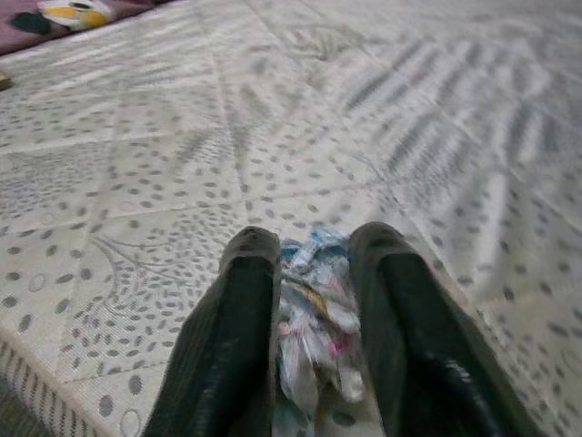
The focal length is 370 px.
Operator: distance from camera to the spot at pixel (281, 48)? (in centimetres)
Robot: The depth is 46.7 centimetres.
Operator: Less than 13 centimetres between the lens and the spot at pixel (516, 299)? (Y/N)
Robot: N.
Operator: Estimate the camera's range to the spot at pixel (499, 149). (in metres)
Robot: It's about 0.286 metres away.
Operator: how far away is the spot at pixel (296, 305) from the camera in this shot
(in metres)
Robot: Its depth is about 0.154 metres.
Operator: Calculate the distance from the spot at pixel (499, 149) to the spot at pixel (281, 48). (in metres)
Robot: Close to 0.298 metres.
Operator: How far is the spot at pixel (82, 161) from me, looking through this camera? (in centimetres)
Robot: 27.9 centimetres or so.
